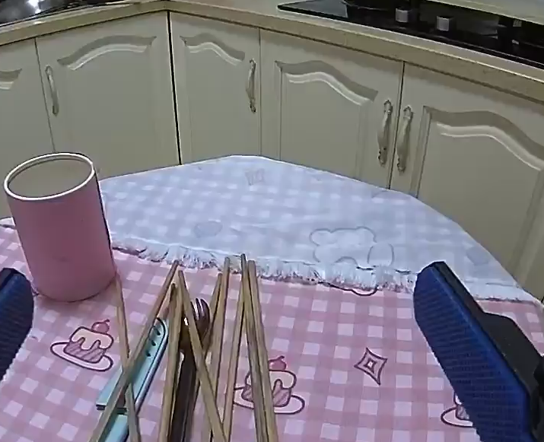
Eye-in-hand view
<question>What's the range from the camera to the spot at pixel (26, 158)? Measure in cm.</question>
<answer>The spot at pixel (26, 158) sits about 119.1cm away.</answer>
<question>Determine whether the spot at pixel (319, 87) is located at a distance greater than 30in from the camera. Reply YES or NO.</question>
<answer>YES</answer>
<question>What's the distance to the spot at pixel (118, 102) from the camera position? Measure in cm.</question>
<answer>Around 132.8cm.</answer>
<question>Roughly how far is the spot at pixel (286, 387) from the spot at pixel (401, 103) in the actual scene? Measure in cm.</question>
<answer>Around 69.7cm, point to point.</answer>
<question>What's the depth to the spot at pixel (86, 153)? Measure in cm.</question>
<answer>I'd say 132.8cm.</answer>
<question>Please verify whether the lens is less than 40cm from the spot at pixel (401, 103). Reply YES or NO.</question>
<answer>NO</answer>
